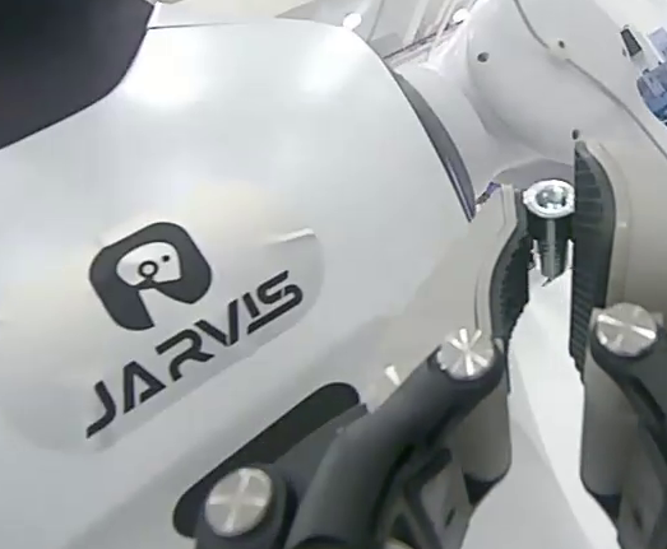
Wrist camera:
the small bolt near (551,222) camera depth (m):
0.109
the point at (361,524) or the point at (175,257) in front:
point at (361,524)
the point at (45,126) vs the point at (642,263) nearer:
point at (642,263)
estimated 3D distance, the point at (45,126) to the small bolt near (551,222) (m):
0.215
